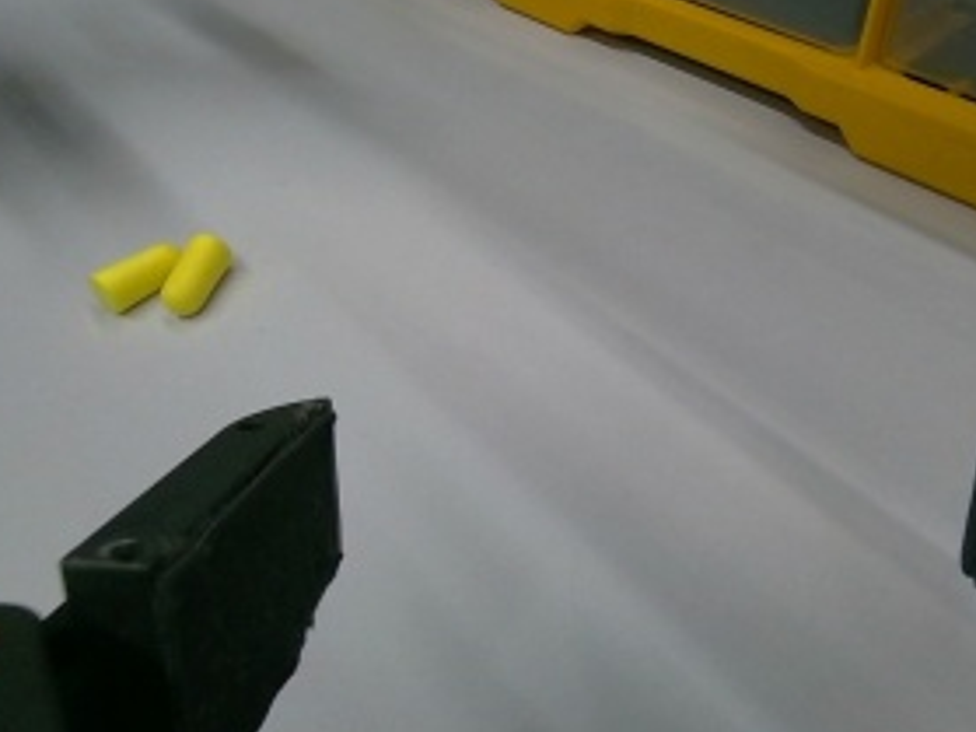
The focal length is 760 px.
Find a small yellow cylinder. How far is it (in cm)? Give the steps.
Position in the image: (204, 264)
Edge pixels: (172, 310), (219, 240)
Size in pixels = sqrt((219 - 172)^2 + (310 - 240)^2) = 84 px
True size: about 2.4 cm
Distance = focal length * true size / size in pixels = 760 * 2.4 / 84 = 21.7 cm
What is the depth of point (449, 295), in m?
0.217
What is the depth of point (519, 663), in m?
0.144
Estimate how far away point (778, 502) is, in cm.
16.7
